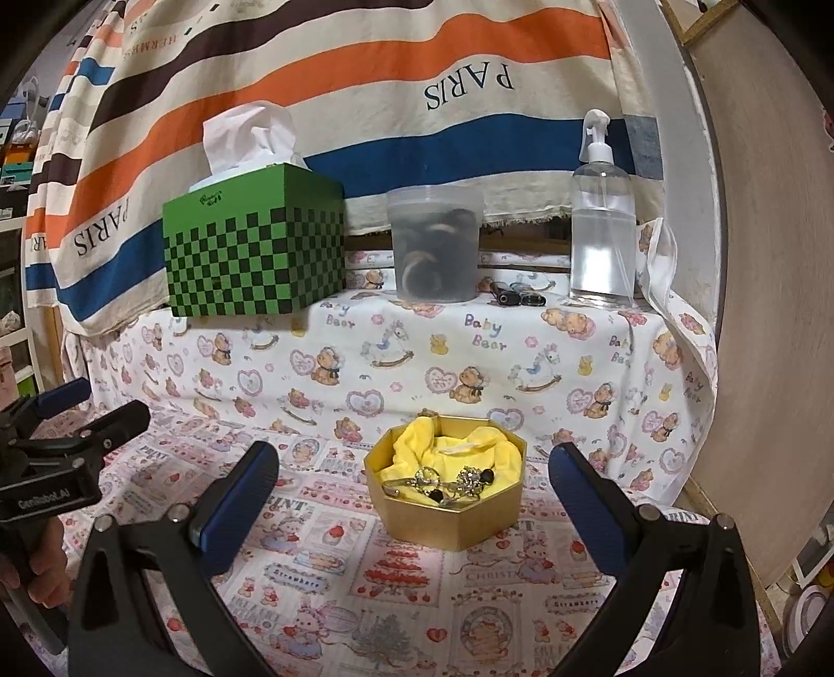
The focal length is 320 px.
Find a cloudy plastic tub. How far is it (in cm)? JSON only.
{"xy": [436, 245], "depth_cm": 26.5}
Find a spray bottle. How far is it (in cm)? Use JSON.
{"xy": [602, 224], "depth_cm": 25.6}
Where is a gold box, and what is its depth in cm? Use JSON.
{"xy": [446, 521], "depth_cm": 17.5}
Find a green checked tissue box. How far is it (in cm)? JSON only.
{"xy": [256, 250], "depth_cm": 24.3}
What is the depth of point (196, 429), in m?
0.312
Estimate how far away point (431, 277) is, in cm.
27.6
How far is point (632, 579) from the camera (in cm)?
4.2
